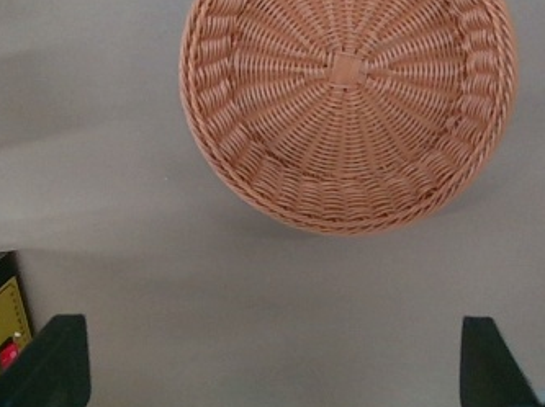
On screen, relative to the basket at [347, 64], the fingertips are lower.
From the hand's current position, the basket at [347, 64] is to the right.
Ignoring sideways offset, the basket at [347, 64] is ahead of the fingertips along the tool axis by 44.1 cm.
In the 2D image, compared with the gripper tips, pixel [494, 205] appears higher.
